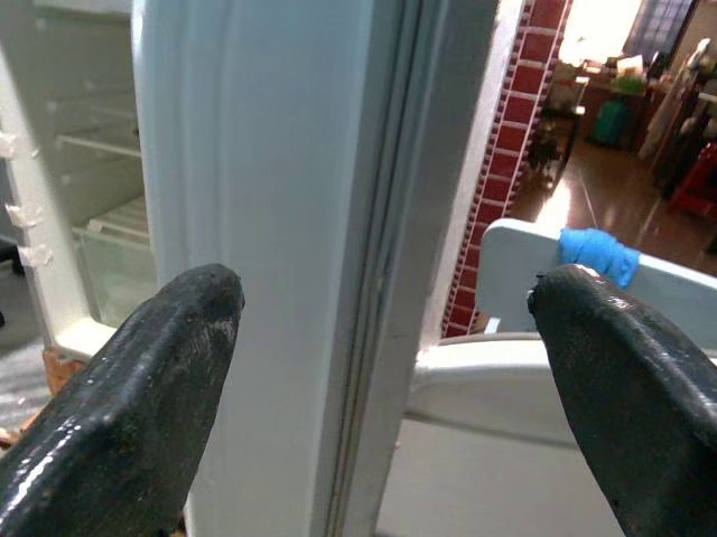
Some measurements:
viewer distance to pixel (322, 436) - 28.1 cm
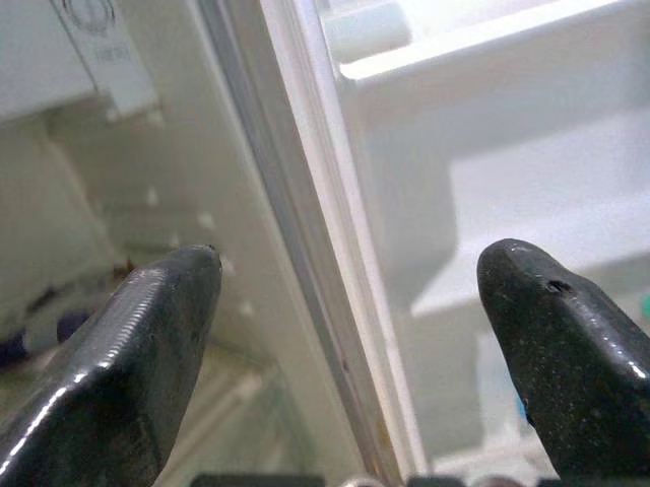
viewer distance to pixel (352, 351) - 50.3 cm
